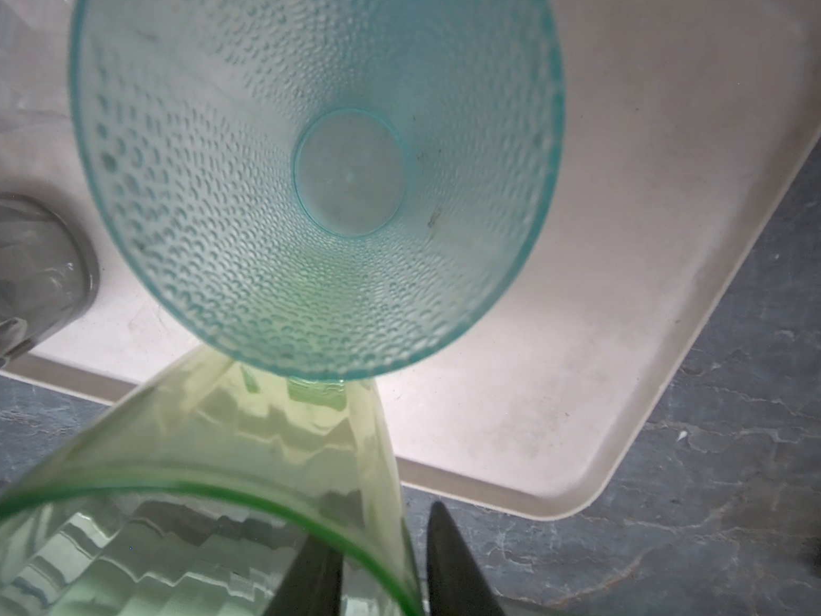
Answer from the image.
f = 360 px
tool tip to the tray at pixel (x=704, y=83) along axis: 5 inches
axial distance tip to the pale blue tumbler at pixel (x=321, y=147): 5 inches
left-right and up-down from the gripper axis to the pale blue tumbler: Left: 1 inch, up: 3 inches
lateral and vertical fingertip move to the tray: Right: 6 inches, up: 4 inches
